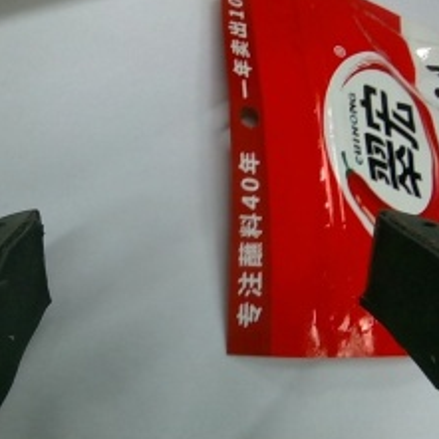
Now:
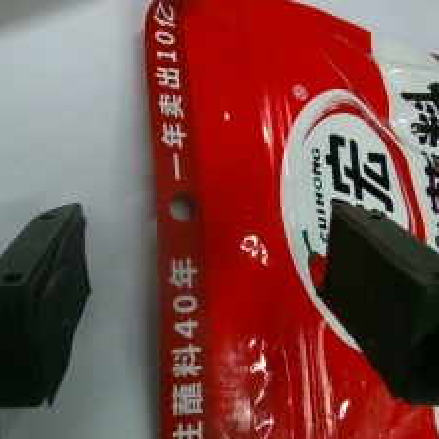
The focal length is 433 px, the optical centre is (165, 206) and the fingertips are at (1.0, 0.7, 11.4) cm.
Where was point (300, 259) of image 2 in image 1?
[340, 171]
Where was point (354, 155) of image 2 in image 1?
[384, 103]
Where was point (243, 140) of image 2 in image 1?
[295, 79]
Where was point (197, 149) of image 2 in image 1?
[260, 81]
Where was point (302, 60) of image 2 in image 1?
[341, 28]
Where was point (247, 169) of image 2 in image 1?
[297, 99]
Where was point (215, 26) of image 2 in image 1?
out of view
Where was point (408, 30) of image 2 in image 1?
[434, 19]
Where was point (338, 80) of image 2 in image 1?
[372, 46]
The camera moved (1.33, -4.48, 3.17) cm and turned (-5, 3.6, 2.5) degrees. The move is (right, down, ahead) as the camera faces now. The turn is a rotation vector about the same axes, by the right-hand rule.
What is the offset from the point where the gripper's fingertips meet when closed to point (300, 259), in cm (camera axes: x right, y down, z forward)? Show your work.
In image 1: (340, 171)
Lens distortion: small
Corrected for the turn = (340, 171) rotated by (5, -3.6, -2.5) degrees = (308, 127)
Parallax in y = 127 − 259 = -132 px
Pixels from centre = 127 − 206 = -79 px
Depth = (focal length × move down − pixels from centre × move ahead) / parallax = (433 × (-4.48) − (-79) × 3.17) / (-132) = (-1939.84 − (-250.43)) / (-132) = -1689.41 / (-132) = 12.8 cm
Right of the camera = (x − centre x) × depth / focal length = (300 − 165) × 12.8 / 433 = 4.0 cm
Down from the camera = (y − centre y) × depth / focal length = (259 − 206) × 12.8 / 433 = 1.6 cm
From the fingertips = (right, down, depth) − fingertips = (4.0, 1.6, 12.8) − (1.0, 0.7, 11.4) = (3.0, 0.9, 1.4) cm
Is that point where the fingertips would close? maybe
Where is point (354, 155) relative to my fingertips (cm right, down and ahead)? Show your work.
In image 1: (384, 103)
Lens distortion: small
Corrected for the turn = (384, 103) rotated by (5, -3.6, -2.5) degrees = (350, 57)
Parallax in y = 57 − 155 = -98 px
Pixels from centre = 57 − 206 = -149 px
Depth = (focal length × move down − pixels from centre × move ahead) / parallax = (433 × (-4.48) − (-149) × 3.17) / (-98) = (-1939.84 − (-472.33)) / (-98) = -1467.51 / (-98) = 15.0 cm
Right of the camera = (x − centre x) × depth / focal length = (354 − 165) × 15.0 / 433 = 6.5 cm
Down from the camera = (y − centre y) × depth / focal length = (155 − 206) × 15.0 / 433 = -1.8 cm
From the fingertips = (right, down, depth) − fingertips = (6.5, -1.8, 15.0) − (1.0, 0.7, 11.4) = (5.5, -2.5, 3.6) cm
Is that point where the fingertips would close? no
